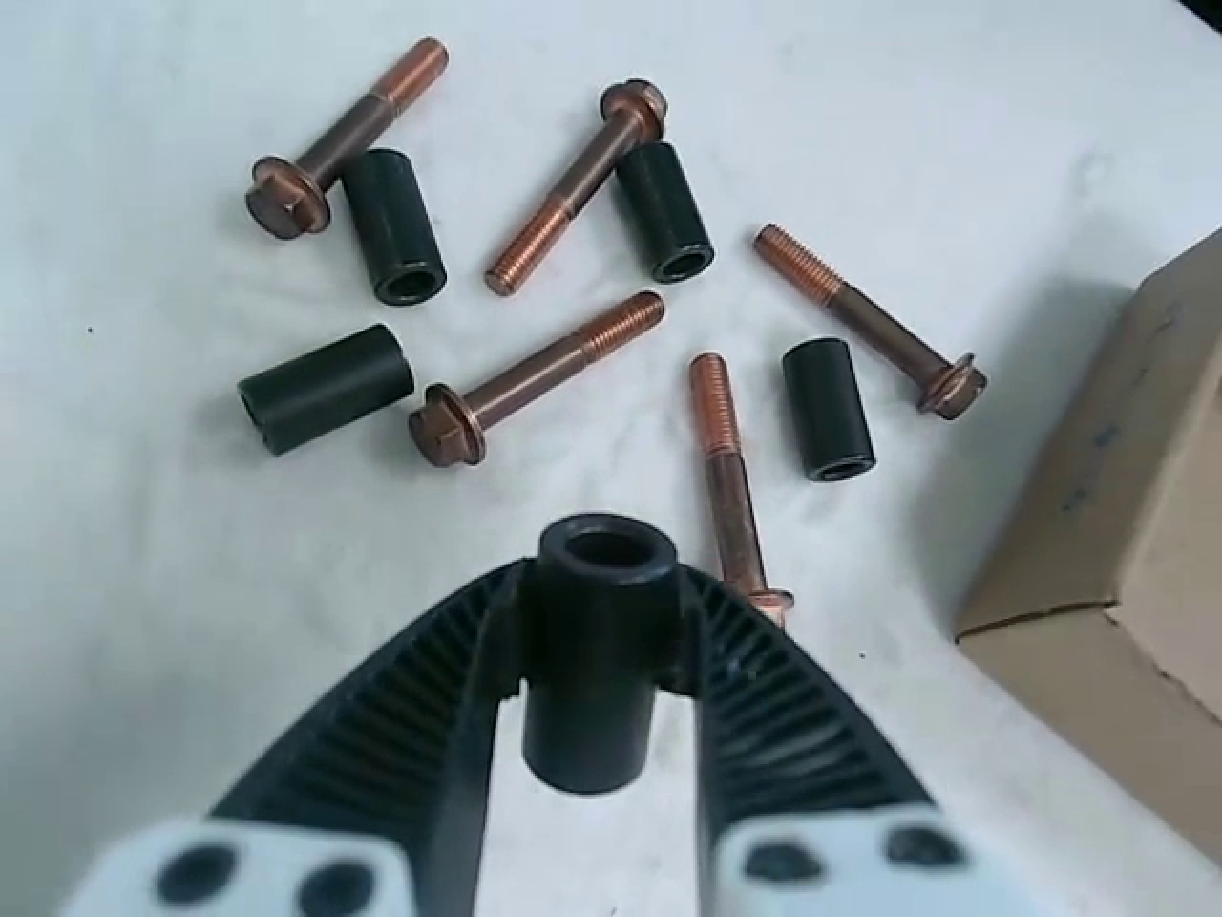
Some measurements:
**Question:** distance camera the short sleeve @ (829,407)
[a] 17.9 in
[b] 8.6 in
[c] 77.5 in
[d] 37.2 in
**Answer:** [b]

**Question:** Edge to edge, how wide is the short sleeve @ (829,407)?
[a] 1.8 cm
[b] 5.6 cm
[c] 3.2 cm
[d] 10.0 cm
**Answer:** [a]

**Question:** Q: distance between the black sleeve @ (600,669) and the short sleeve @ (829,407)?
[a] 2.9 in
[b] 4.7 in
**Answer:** [b]

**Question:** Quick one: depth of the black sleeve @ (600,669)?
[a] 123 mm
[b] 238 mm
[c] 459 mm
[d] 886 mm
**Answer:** [a]

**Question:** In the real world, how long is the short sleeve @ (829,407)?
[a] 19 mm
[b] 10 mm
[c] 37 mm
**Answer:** [c]

